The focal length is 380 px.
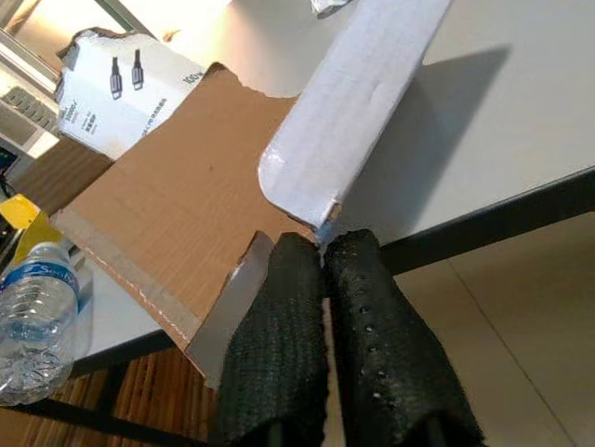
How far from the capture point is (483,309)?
2.314ft

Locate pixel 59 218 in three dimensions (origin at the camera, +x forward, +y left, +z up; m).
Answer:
(0.193, 0.123, 0.000)

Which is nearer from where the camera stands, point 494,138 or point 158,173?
point 494,138

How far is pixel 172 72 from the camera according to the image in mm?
250

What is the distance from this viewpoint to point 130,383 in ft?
2.412

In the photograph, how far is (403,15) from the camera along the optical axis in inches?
4.40

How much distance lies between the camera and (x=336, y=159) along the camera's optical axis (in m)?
0.104

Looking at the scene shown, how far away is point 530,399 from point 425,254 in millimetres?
643

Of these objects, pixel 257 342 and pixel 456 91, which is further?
pixel 456 91

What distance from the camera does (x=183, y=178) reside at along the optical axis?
185 millimetres

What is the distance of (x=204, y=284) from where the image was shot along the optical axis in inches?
5.32

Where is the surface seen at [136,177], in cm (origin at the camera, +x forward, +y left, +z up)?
(19.6, 8.4, 2.1)

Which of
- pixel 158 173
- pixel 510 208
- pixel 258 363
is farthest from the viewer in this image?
pixel 158 173

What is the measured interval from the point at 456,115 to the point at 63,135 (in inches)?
9.58

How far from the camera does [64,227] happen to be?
189 millimetres

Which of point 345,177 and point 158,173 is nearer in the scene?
point 345,177

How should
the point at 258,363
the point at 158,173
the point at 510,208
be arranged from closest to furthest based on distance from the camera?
1. the point at 258,363
2. the point at 510,208
3. the point at 158,173

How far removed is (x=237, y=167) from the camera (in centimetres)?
17.6

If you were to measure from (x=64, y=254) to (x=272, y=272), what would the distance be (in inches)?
11.18

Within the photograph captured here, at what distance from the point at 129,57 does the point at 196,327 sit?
205 mm

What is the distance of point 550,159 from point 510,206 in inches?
0.61

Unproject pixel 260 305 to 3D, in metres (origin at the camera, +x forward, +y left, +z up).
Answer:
(0.067, 0.006, -0.016)
